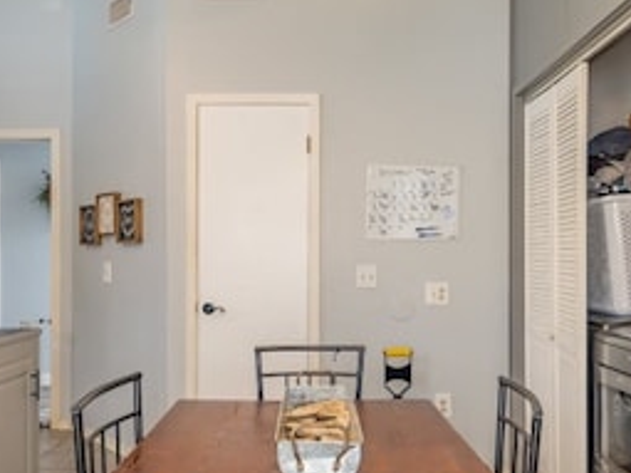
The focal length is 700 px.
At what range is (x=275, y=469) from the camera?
5.08 feet

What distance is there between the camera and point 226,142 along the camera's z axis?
384cm

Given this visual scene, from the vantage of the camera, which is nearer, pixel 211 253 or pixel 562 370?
pixel 562 370

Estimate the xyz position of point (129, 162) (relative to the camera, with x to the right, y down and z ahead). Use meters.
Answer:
(-1.10, -0.44, 4.13)

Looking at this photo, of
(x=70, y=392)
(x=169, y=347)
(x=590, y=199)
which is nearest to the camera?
(x=590, y=199)

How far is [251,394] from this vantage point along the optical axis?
3.89 m

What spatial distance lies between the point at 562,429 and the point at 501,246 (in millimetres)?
1154

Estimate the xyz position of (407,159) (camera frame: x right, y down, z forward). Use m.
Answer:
(0.51, -0.42, 3.86)

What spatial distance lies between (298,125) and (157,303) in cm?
127

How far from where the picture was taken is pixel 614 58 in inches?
132

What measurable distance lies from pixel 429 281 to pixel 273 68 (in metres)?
1.45

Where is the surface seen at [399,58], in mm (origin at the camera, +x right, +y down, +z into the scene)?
(463, -980, 3856)

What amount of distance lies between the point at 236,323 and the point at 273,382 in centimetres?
38

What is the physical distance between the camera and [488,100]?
3848mm

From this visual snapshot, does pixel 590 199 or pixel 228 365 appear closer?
pixel 590 199

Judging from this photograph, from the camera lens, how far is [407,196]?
385cm

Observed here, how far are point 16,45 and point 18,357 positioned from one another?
108 inches

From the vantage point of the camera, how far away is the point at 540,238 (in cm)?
327

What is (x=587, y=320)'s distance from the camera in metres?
2.75

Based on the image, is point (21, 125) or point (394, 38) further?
point (21, 125)

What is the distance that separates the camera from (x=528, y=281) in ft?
11.4

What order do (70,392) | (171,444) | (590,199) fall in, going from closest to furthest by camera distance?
(171,444) → (590,199) → (70,392)

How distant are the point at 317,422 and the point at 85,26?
377cm
